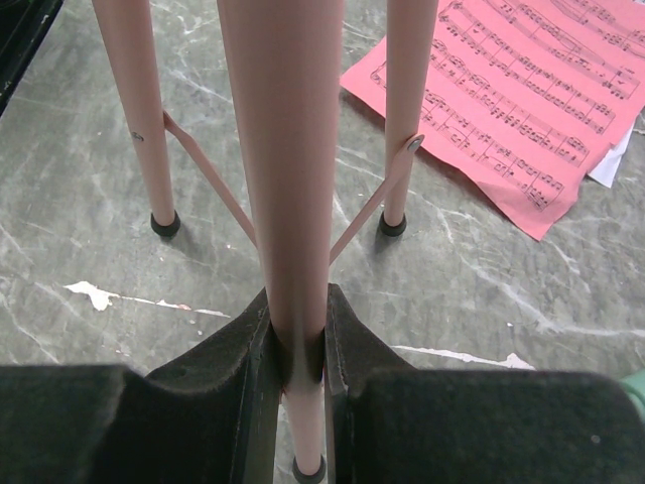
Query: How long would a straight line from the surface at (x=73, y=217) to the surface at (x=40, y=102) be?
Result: I get 11.3 cm.
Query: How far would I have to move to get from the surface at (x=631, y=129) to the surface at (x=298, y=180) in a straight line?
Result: Just about 42.5 cm.
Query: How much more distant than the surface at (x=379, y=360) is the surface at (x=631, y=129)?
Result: The surface at (x=631, y=129) is 30.0 cm farther back.
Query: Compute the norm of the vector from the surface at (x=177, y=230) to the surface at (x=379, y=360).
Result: About 26.7 cm.
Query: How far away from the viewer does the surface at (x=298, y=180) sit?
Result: 7.1 cm from the camera.
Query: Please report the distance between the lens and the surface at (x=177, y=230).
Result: Depth: 32.0 cm.
